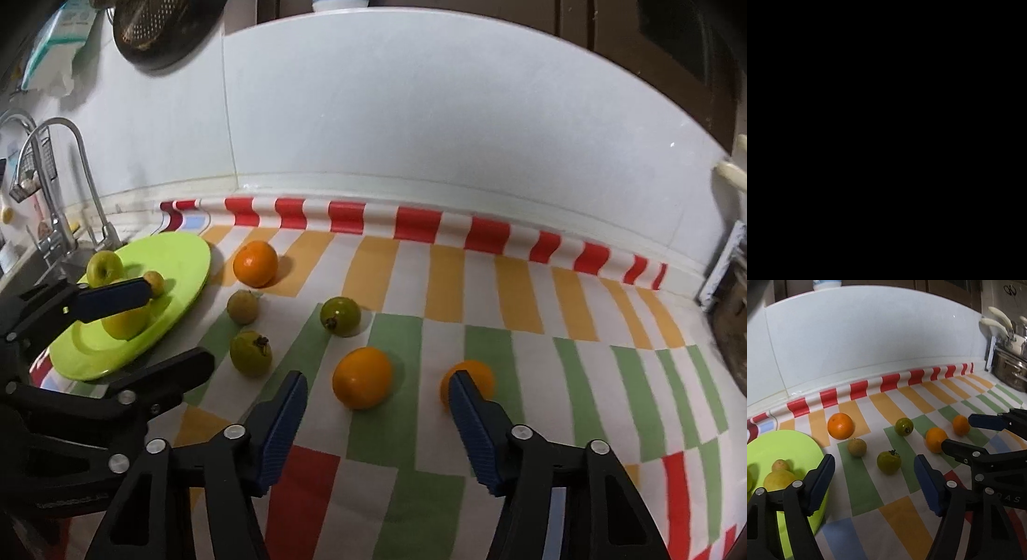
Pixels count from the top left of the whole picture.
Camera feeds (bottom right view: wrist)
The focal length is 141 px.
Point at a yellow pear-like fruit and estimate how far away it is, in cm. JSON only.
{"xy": [778, 481], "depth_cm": 11.1}
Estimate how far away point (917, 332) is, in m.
0.28
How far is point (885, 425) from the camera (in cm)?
23.6
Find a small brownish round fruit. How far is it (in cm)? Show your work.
Position in the image: (857, 447)
Edge pixels: (846, 447), (867, 447)
Size in the image = 867 - 846 = 21 px
True size ~ 2.7 cm
Depth = focal length * true size / size in the image = 141 * 2.7 / 21 = 18.1 cm
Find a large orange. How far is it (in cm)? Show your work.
Position in the image: (840, 425)
Edge pixels: (831, 436), (850, 416)
Size in the image = sqrt((850 - 831)**2 + (436 - 416)**2) = 28 px
True size ~ 4.1 cm
Depth = focal length * true size / size in the image = 141 * 4.1 / 28 = 20.6 cm
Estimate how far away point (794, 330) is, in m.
0.19
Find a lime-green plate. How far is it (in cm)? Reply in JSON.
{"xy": [789, 445], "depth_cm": 19.5}
